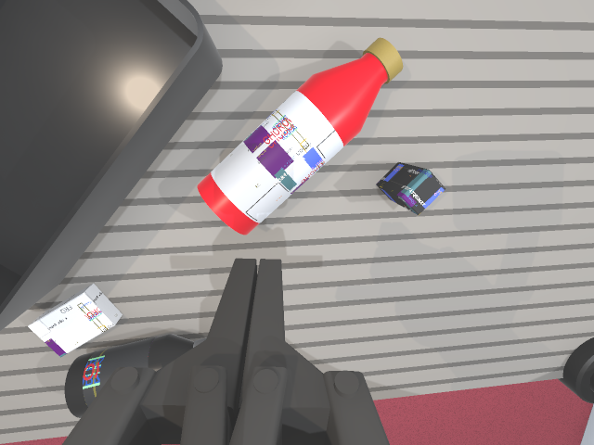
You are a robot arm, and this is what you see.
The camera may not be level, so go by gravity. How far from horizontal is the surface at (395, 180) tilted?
90 deg
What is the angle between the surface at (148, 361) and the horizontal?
51 deg
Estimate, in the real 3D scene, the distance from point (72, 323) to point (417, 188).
12.4 inches
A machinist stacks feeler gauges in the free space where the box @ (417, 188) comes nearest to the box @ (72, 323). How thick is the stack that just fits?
10.7 inches
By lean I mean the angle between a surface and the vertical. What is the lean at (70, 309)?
89 deg
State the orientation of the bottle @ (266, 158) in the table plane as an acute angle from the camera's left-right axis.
42 deg
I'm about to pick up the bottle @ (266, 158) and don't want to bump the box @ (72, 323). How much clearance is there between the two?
5.6 inches
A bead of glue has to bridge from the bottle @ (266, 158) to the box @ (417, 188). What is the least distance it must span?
2.1 inches
